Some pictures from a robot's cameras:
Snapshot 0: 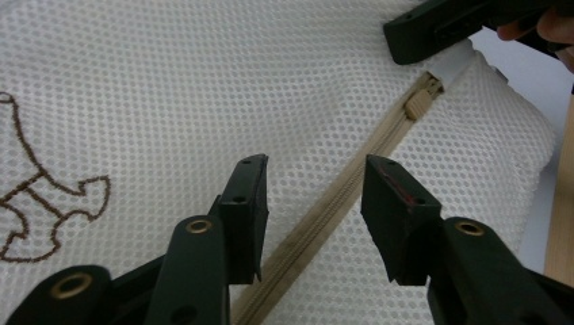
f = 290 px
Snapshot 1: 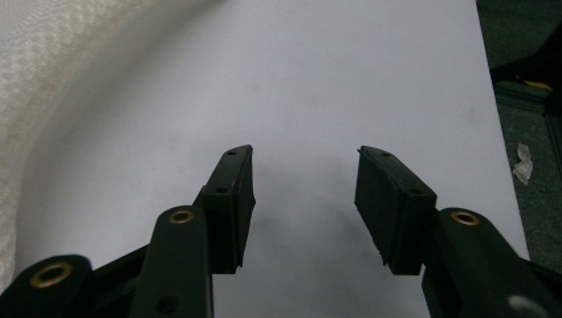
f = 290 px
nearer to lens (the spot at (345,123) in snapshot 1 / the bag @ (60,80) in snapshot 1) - the bag @ (60,80) in snapshot 1
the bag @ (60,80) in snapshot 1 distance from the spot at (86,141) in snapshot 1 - 0.033 m
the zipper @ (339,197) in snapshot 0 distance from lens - 0.148 m
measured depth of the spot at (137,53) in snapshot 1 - 0.170 m
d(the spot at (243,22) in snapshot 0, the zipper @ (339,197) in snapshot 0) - 0.117 m
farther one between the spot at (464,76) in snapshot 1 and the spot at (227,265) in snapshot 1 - the spot at (464,76) in snapshot 1
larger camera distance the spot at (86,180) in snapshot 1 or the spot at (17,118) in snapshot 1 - the spot at (86,180) in snapshot 1
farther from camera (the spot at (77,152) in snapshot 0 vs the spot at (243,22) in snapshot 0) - the spot at (243,22) in snapshot 0
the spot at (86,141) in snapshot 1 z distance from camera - 0.136 m
